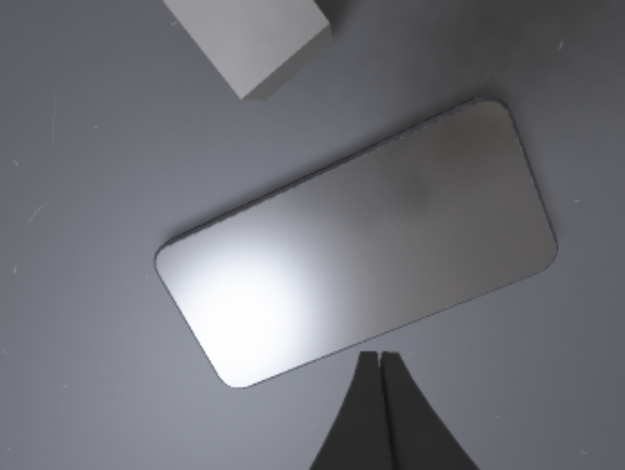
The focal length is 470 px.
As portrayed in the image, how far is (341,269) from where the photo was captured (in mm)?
199

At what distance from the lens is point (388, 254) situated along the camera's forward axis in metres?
0.20

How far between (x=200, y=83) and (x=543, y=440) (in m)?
0.23

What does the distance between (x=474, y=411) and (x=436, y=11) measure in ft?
0.58

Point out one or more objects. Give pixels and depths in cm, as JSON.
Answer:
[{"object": "block", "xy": [242, 2], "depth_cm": 13.9}, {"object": "phone", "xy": [362, 245], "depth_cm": 19.6}]

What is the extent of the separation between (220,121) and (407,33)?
0.08 meters

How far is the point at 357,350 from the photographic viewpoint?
8.58 inches

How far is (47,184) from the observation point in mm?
207

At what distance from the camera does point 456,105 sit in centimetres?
18.6

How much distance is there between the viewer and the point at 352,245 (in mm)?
196

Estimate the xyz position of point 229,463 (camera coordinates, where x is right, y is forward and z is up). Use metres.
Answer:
(-0.042, 0.240, -0.117)

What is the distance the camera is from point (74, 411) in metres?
0.24

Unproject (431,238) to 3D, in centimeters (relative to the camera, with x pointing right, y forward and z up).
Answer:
(4.9, 19.3, -0.1)

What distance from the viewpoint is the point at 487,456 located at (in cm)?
22.9
